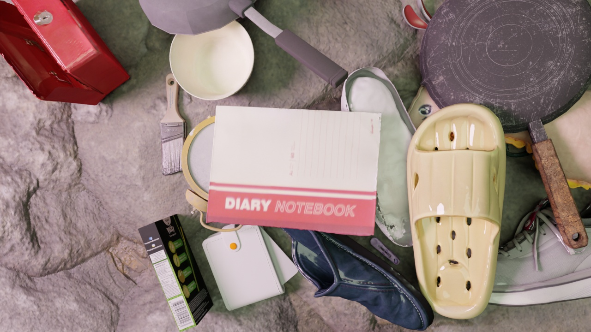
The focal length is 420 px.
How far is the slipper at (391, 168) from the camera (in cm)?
56.8
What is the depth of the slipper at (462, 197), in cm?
49.2
